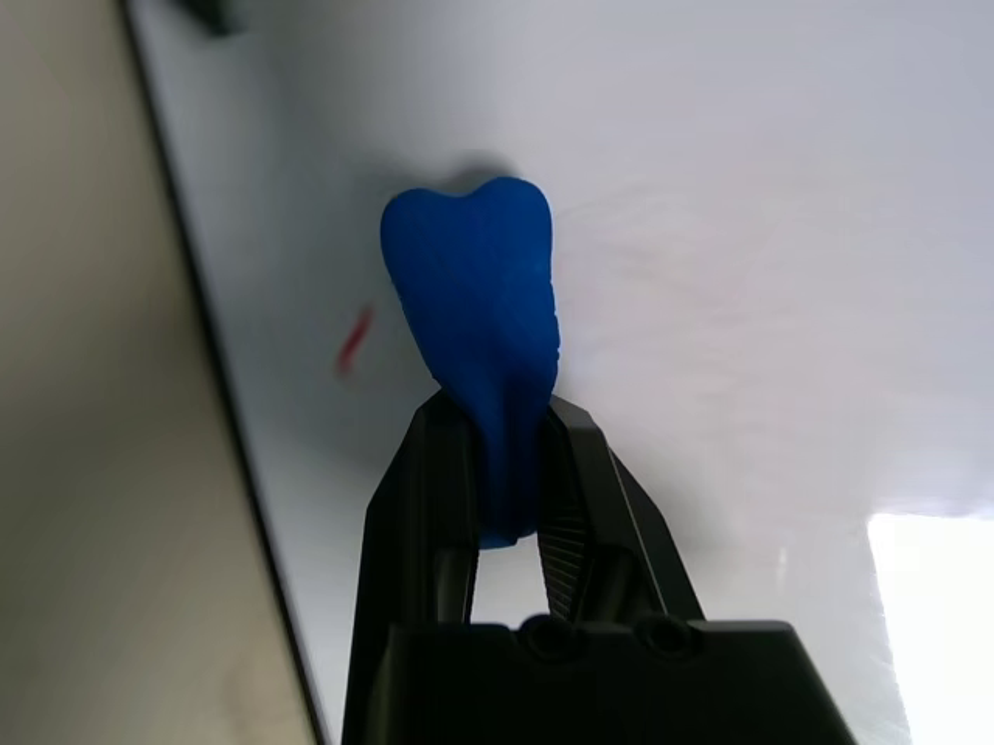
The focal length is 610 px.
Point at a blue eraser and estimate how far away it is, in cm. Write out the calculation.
Location: (468, 259)
Edge pixels: (461, 195), (510, 544)
Apparent size = √((510 − 461)² + (544 − 195)²) = 352 px
True size ≈ 6.8 cm
Depth = focal length × true size / apparent size = 610 × 6.8 / 352 = 11.8 cm
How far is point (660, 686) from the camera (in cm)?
6.1
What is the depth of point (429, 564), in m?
0.081
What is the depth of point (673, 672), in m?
0.062
